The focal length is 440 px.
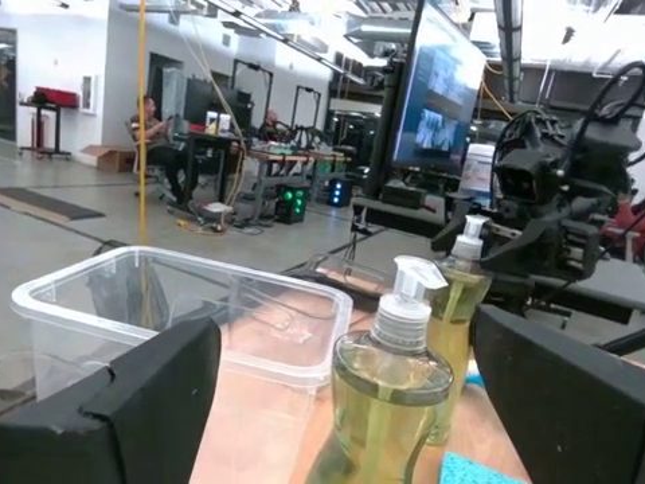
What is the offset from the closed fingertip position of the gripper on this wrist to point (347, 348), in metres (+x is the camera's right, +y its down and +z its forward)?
(0.008, 0.035, 0.114)

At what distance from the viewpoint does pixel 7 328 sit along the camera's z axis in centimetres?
203.1

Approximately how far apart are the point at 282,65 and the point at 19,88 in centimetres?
380.0

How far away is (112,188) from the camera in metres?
5.265

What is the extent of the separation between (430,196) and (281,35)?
536.1cm

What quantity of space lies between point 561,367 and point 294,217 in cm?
551.2

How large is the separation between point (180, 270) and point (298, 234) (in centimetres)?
442.0

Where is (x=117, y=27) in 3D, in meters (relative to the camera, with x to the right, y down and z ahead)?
(-2.875, -3.004, 5.944)

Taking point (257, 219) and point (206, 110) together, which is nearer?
point (206, 110)

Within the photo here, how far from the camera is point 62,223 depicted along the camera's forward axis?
3761 millimetres

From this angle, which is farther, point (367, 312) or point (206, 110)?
point (206, 110)

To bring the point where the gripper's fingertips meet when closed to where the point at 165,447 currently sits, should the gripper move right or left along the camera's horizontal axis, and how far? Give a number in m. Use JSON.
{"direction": "left", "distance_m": 0.032}

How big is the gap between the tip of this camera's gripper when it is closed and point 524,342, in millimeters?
42

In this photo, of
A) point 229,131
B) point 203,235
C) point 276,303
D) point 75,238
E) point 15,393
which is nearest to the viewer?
point 15,393

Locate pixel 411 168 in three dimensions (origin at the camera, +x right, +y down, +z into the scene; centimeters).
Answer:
(26.7, -22.0, 132.8)

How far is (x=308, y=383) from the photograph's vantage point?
28.8 cm

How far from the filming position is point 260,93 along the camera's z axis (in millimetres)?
6079

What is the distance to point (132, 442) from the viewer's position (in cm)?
6.2

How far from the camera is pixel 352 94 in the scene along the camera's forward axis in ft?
19.971

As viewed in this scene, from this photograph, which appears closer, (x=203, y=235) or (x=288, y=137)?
(x=203, y=235)

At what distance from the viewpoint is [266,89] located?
5.985 meters

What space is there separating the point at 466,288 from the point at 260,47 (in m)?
6.315

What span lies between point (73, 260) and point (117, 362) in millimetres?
3436

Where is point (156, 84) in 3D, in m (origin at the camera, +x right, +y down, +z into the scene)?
(-2.388, -2.267, 6.133)

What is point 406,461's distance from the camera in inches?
8.76

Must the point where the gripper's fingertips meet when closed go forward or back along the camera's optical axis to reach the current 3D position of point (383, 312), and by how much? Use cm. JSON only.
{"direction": "forward", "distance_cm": 10.8}

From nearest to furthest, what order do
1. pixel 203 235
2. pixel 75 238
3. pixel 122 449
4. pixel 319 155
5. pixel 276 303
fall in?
pixel 122 449 → pixel 276 303 → pixel 75 238 → pixel 203 235 → pixel 319 155
